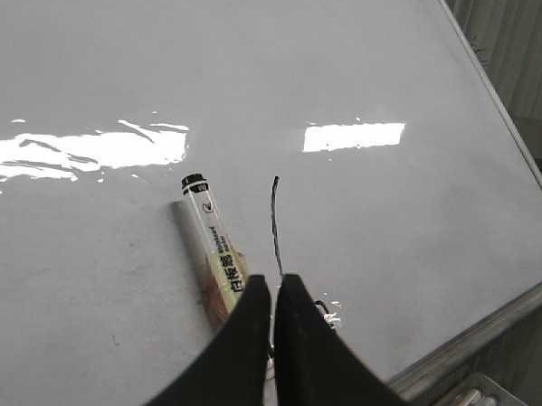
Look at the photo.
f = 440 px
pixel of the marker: (215,248)
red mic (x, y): red mic not found
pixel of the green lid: no green lid visible
